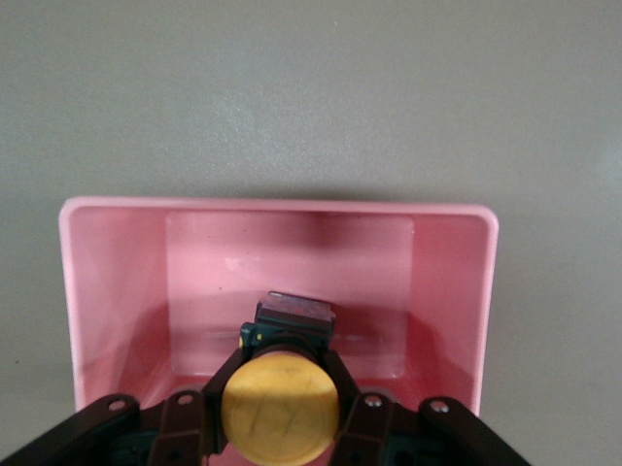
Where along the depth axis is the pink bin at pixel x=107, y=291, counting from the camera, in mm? 141 mm
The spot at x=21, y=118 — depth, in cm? 18.1 cm
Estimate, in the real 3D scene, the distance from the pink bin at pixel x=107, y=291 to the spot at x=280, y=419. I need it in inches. 3.1 in
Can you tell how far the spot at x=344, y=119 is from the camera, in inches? 7.3 in
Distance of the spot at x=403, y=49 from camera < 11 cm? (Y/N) N
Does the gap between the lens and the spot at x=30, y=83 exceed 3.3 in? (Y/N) Y
